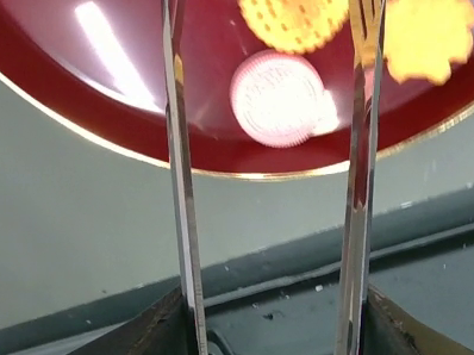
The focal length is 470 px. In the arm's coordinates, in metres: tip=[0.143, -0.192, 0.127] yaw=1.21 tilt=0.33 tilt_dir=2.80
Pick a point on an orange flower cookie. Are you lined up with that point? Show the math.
Orange flower cookie: pixel (430, 19)
Where the gripper would land: (277, 175)
Error right in the picture ≈ 0.065 m
Error up in the picture ≈ 0.069 m
Picture right, in the arm's axes = (cos(yaw), sin(yaw)) = (cos(1.21), sin(1.21)) = (0.353, 0.936)
Picture up, in the arm's axes = (-sin(yaw), cos(yaw)) = (-0.936, 0.353)
Move = error right × picture right + error up × picture up = 0.065 × (0.353, 0.936) + 0.069 × (-0.936, 0.353) = (-0.042, 0.085) m
Goal = tip + move = (0.143, -0.192) + (-0.042, 0.085) = (0.101, -0.107) m
Length of the move = √((-0.042)² + 0.085²) = 0.095 m
Lined up (within 0.02 m)? 0.095 ≥ 0.02, so no
